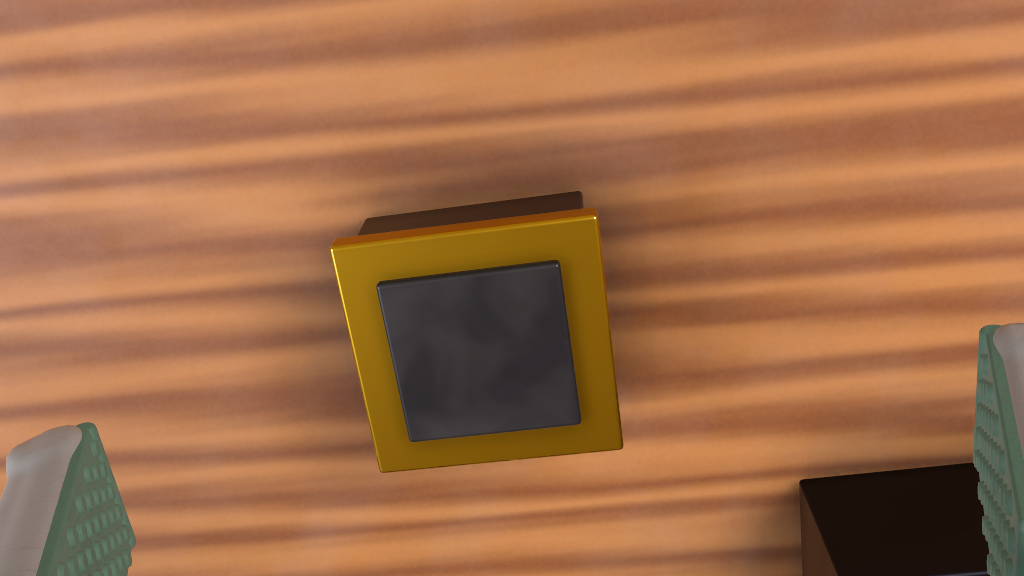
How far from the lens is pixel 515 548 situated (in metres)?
0.508

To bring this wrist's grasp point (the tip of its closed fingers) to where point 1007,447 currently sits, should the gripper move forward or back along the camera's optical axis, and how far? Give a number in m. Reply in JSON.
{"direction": "back", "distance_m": 0.040}

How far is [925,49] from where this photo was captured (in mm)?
401

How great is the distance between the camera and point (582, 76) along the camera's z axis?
41.1cm

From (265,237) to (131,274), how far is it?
6.9 centimetres

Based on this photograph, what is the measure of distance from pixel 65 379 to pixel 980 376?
44.5 centimetres

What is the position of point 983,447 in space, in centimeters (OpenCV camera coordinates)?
(6.7, 2.3, 13.6)

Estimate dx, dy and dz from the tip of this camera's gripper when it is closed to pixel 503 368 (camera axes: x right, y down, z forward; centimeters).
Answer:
(-0.6, 0.9, 24.7)

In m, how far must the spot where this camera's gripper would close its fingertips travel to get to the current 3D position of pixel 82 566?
0.068

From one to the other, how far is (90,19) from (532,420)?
0.255 meters

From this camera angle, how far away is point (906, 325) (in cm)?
45.0

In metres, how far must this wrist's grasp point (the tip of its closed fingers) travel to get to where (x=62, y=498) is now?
0.070

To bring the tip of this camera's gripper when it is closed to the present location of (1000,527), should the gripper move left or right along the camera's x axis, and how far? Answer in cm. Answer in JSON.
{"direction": "right", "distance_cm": 5.6}

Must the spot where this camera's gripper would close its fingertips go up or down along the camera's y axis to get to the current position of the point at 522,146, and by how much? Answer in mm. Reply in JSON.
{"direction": "up", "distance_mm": 87}

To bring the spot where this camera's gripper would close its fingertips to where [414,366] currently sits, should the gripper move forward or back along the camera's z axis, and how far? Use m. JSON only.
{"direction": "forward", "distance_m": 0.249}

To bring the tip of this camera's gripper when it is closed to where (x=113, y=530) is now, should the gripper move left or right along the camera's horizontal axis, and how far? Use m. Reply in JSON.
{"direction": "left", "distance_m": 0.067}

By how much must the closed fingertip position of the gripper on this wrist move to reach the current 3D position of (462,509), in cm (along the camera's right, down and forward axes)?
(-2.9, 9.1, 34.3)

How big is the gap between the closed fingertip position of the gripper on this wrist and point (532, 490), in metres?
0.347

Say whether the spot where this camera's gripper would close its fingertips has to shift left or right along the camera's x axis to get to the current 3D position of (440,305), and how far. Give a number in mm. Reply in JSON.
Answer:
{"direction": "left", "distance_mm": 32}

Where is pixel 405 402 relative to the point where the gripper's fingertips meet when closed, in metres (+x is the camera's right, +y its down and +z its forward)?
(-0.049, 0.025, 0.256)
